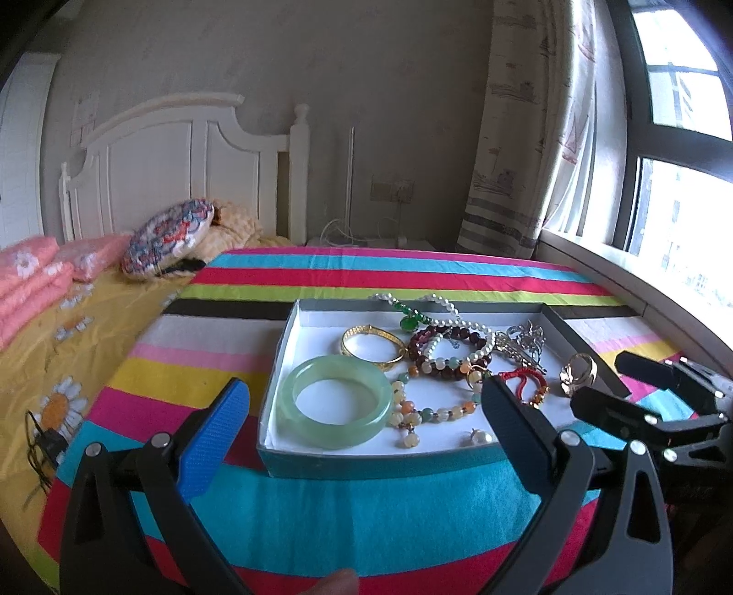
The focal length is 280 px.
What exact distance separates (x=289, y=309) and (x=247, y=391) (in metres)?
0.22

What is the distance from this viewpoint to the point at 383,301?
285mm

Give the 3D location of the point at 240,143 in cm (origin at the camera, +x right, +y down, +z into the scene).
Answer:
(-50.5, -64.1, 93.3)

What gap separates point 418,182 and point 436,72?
0.53 metres

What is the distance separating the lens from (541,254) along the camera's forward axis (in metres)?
0.72

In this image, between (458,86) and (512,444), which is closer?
(512,444)

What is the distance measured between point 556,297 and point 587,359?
0.25 metres

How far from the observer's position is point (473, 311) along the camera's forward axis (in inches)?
11.69

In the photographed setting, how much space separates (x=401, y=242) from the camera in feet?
3.50

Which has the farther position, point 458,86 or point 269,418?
point 458,86

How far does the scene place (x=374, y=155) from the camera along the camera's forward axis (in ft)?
3.41

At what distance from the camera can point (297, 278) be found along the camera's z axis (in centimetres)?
40.2

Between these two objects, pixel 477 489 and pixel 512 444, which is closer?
pixel 512 444

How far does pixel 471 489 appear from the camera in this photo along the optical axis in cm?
13.6

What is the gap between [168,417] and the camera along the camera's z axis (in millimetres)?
163

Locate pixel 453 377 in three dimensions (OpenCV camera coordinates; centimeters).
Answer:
(7.5, 6.4, 22.4)

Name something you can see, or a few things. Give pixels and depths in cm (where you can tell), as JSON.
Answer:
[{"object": "gold ring", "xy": [580, 373]}, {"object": "pearl strand", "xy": [488, 335]}, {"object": "pale green jade bangle", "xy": [335, 408]}, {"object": "dark red bead bracelet", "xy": [458, 371]}, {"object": "gold bangle", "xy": [374, 350]}, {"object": "shallow box", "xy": [367, 462], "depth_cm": 13.2}]

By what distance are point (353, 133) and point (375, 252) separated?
713 millimetres
